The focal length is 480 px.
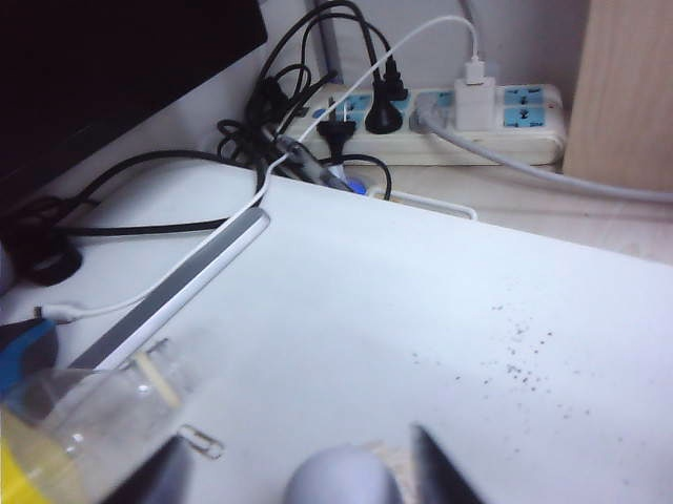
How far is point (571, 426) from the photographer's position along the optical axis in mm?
204

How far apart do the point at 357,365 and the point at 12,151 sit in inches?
8.03

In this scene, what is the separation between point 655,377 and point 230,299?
0.734 feet

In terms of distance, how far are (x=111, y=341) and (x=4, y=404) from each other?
0.271 ft

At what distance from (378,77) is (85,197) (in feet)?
0.91

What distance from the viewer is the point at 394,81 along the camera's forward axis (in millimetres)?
476

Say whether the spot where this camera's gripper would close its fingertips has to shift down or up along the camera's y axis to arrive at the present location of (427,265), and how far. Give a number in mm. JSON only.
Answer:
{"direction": "up", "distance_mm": 31}

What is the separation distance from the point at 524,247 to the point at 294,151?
0.21 m

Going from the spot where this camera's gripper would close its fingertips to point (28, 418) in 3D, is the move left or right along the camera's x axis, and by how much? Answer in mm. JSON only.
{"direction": "left", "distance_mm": 112}

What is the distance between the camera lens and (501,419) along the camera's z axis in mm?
211

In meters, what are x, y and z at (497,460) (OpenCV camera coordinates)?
(0.063, 0.086, 0.199)

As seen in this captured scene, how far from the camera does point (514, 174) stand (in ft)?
1.40

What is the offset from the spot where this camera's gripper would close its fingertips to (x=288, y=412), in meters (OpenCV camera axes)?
(-0.018, 0.039, 0.135)

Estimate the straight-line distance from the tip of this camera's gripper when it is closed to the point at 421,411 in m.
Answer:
0.14

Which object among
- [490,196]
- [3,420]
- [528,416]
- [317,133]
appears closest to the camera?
[3,420]

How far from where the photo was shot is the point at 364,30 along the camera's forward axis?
453mm

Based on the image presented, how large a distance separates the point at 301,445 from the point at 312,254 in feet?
0.41

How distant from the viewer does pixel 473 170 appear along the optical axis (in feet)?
1.44

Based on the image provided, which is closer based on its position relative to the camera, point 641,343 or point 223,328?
point 641,343

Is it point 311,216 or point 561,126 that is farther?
point 561,126

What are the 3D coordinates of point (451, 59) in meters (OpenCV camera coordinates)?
(0.109, -0.200, 0.493)

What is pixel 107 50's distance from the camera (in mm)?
265

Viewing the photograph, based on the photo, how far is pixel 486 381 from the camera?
0.23 meters

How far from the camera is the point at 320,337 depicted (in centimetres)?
25.9

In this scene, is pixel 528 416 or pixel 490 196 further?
pixel 490 196

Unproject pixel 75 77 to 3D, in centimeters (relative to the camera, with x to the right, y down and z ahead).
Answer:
(-14.3, -9.4, 25.4)

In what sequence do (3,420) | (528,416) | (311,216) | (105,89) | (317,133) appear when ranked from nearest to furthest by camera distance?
(3,420)
(528,416)
(105,89)
(311,216)
(317,133)
